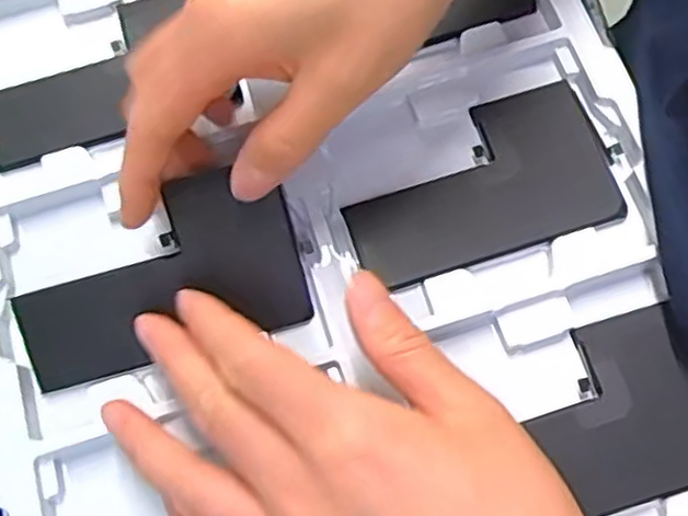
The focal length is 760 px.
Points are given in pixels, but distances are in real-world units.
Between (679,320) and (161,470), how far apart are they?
0.194m

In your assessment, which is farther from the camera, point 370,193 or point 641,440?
point 370,193

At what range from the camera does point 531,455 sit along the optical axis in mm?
218

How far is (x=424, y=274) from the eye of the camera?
0.294 m

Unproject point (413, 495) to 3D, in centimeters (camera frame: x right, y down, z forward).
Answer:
(1.9, 6.4, 20.4)

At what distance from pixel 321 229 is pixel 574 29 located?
137mm

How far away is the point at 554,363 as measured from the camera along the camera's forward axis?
0.929 ft

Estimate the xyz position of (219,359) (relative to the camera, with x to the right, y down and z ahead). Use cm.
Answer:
(-3.9, 3.2, 24.1)

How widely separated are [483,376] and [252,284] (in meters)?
0.095

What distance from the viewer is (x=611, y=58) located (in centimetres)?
31.4

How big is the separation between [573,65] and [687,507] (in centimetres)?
17.9

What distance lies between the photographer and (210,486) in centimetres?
23.4

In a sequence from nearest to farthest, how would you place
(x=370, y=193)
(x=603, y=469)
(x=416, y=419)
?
(x=416, y=419)
(x=603, y=469)
(x=370, y=193)

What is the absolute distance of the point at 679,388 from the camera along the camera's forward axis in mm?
275

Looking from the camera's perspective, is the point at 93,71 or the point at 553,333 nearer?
the point at 553,333

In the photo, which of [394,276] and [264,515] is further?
[394,276]

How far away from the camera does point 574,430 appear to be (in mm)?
273

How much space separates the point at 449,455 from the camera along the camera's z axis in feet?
0.689

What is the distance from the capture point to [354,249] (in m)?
0.301

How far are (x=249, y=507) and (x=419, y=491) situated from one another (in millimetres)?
55

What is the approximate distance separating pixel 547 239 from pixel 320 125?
0.347 feet

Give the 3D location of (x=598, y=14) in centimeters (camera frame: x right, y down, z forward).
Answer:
(11.3, -10.8, 33.8)

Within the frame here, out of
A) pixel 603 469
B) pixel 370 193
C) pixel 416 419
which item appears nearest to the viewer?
pixel 416 419
